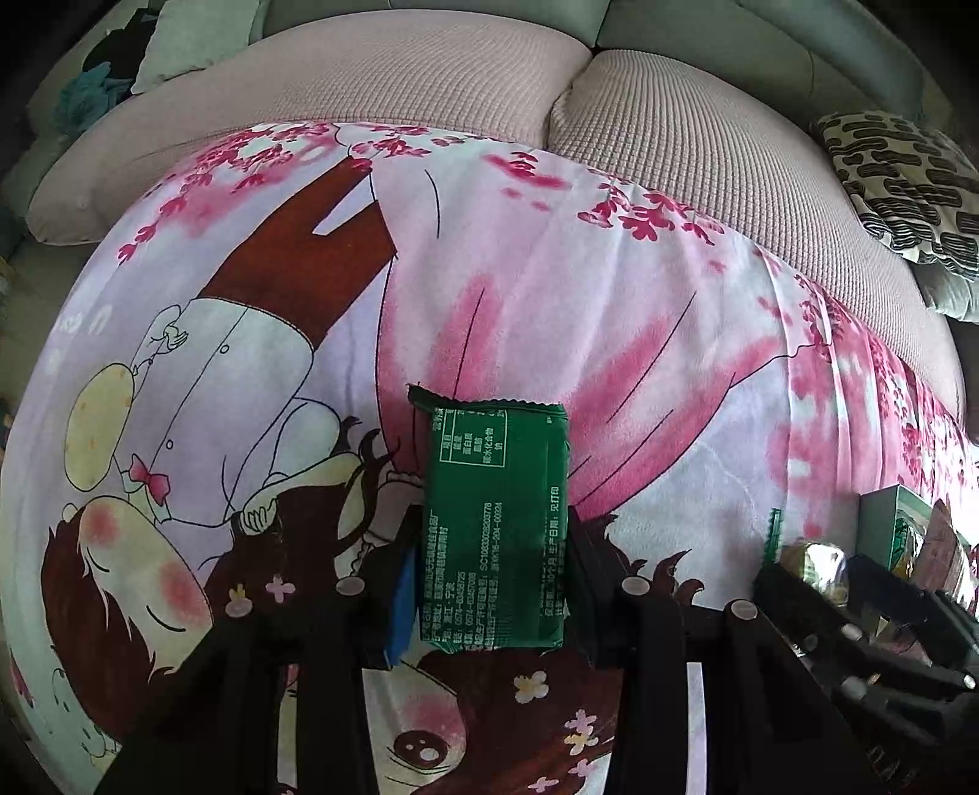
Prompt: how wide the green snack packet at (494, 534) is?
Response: about 1.5 inches

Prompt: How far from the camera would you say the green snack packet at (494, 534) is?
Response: about 3.8 inches

